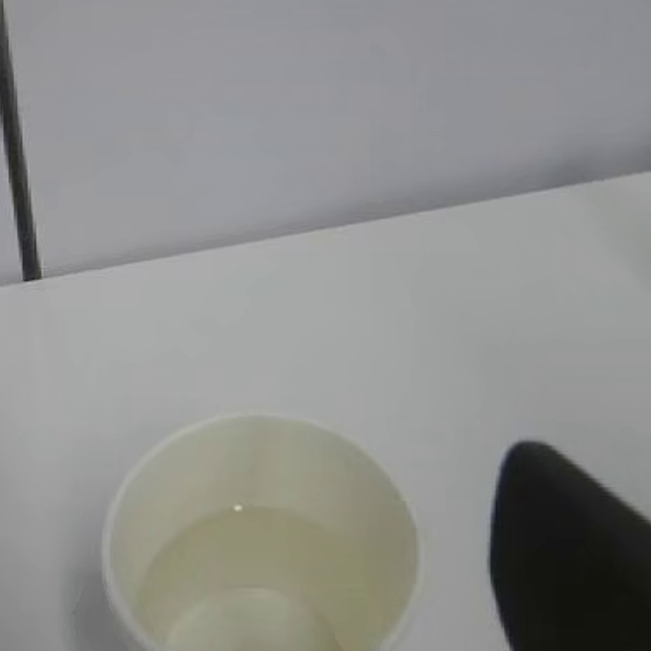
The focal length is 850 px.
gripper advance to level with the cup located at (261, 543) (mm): 98
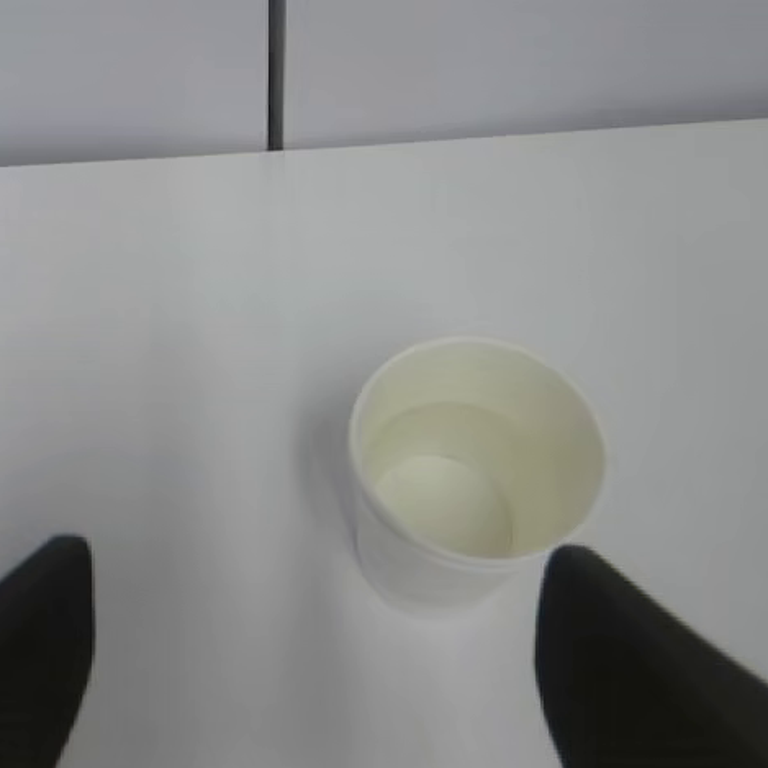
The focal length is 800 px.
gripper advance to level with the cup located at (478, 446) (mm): 161
